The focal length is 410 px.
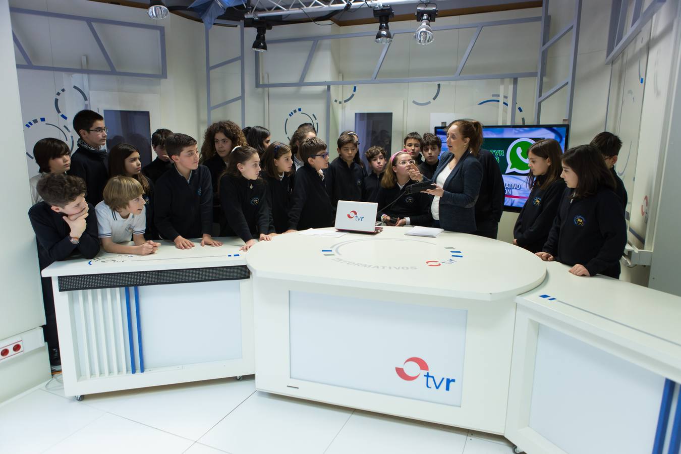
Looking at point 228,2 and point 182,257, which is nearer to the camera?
point 182,257

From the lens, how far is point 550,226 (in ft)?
9.16

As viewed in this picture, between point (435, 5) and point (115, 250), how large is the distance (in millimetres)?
3942

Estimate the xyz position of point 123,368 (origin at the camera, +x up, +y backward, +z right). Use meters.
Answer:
(-0.80, -2.34, -1.23)

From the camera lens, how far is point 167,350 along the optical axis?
2402 mm

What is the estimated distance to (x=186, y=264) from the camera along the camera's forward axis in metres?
2.27

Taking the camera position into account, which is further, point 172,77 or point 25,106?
point 172,77

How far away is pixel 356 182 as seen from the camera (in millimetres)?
3607

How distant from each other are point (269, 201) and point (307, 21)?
12.2ft

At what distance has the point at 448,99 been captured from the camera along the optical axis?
5.18 m

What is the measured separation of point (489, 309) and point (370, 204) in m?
1.19

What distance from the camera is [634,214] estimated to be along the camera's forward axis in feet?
9.21

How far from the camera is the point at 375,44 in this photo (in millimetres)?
5707

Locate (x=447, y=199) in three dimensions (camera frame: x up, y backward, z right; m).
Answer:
(0.18, -2.78, 0.72)

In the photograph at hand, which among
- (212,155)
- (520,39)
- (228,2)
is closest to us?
(212,155)

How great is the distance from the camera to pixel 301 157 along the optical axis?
3.19 m

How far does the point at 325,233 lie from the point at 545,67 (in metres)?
3.51

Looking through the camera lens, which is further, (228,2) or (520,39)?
(520,39)

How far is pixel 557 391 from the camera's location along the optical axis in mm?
1762

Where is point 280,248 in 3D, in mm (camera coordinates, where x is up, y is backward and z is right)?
(-124, -2398, -350)

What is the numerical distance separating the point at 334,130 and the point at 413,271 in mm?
4204

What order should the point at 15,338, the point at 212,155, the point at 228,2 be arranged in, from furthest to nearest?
the point at 228,2, the point at 212,155, the point at 15,338

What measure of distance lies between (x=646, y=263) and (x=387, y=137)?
3753 mm
